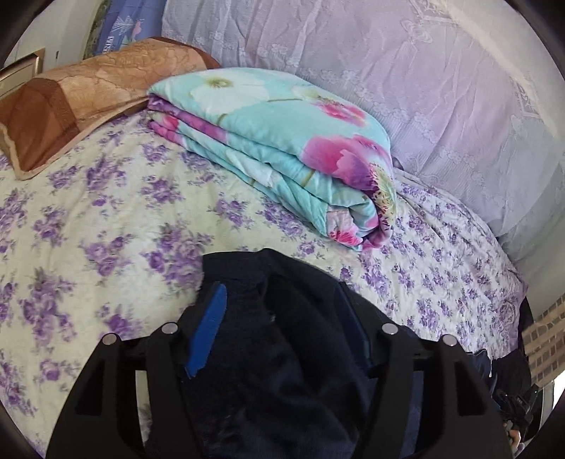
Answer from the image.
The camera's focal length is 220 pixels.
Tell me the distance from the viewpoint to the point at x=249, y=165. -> Looks like 11.0in.
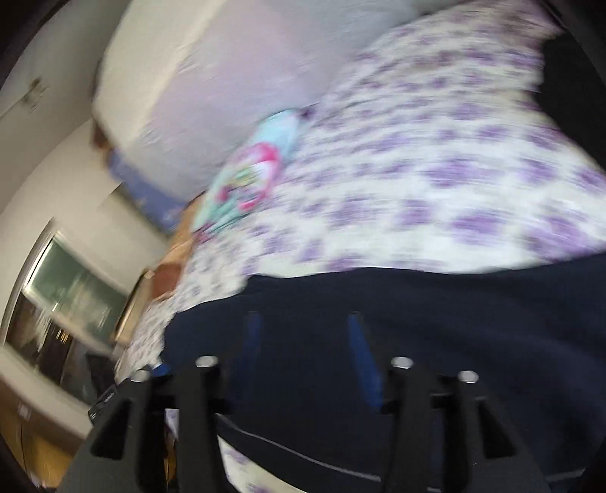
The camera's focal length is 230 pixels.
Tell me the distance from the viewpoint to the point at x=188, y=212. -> Looks like 41.4in.
